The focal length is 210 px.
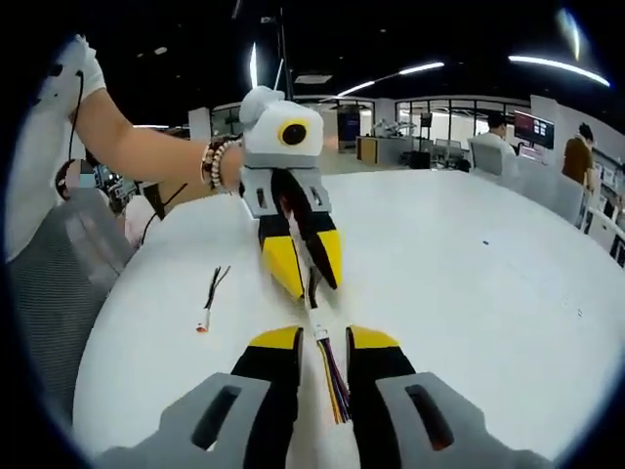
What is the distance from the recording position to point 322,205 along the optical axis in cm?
19.3

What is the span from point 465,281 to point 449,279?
0.069 feet

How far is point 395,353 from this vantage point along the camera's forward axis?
0.076 meters

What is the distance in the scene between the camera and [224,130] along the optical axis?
482.3 centimetres

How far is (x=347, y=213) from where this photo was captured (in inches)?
14.41

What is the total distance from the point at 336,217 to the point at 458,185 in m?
0.496

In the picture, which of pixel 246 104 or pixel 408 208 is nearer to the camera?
pixel 246 104

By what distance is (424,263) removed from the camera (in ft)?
0.746

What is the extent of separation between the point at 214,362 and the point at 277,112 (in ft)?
0.716

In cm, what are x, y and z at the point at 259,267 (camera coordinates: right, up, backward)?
(-7.4, -3.5, -24.0)

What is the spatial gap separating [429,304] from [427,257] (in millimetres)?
82

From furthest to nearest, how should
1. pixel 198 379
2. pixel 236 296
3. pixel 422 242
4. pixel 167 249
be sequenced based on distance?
pixel 167 249, pixel 422 242, pixel 236 296, pixel 198 379

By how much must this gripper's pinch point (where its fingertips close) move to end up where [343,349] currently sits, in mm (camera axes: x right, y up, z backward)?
(6, -30, -14)

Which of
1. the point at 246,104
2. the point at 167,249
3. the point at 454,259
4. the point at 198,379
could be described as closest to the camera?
the point at 198,379

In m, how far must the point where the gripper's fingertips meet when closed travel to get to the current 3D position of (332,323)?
0.041

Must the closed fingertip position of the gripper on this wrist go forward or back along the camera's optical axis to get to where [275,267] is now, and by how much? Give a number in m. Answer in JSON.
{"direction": "forward", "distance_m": 0.023}

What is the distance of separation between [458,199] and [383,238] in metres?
0.313

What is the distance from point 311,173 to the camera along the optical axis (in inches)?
8.33

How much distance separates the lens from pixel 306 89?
4883 millimetres

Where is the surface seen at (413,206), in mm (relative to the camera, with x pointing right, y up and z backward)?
(189, 64, -388)

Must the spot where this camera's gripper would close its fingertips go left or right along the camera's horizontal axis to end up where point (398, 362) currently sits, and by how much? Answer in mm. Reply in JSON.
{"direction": "right", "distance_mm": 21}

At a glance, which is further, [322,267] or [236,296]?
[236,296]

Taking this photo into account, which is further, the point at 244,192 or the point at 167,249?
the point at 167,249

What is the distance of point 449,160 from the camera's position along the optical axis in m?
4.142

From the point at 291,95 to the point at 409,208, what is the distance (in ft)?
1.945

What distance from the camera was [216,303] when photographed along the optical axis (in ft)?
0.611

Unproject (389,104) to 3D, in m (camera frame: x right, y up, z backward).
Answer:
(2.122, 4.139, -5.169)
